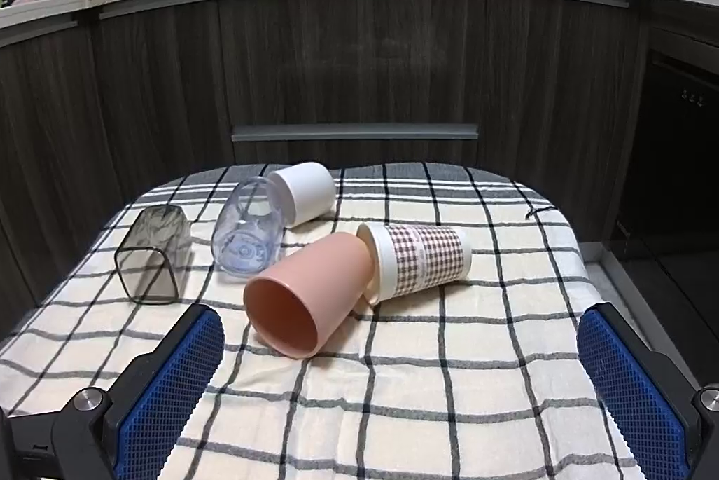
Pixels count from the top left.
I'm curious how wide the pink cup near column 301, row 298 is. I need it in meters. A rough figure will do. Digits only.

0.07

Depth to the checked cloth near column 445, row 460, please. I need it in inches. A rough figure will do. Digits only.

9

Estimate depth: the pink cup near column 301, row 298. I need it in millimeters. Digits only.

290

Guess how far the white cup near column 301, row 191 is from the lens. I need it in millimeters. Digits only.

474

